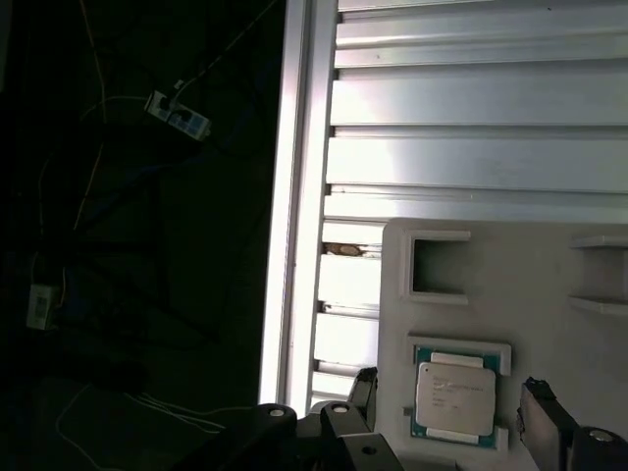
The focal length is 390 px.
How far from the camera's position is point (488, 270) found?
8.97 inches

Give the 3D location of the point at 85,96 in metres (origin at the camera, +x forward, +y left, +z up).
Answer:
(1.190, 0.700, 0.453)

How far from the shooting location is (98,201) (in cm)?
116.7

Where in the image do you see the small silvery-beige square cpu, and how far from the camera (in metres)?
(453, 390), 0.225 metres

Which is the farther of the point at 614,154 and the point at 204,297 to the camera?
the point at 204,297

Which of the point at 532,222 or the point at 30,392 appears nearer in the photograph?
the point at 532,222

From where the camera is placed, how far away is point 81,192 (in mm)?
1184

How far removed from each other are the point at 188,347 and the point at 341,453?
1073mm

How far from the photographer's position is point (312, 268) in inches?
10.19

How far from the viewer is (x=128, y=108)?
45.32 inches

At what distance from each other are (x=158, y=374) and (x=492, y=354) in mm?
1076

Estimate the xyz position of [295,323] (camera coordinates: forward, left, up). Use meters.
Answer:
(0.261, 0.011, -0.054)

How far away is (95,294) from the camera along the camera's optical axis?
1.16m

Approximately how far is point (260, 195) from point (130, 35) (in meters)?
0.65

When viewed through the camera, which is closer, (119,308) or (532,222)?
(532,222)

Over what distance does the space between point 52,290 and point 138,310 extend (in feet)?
0.97

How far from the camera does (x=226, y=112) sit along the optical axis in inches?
42.52

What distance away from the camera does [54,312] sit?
1.19 meters
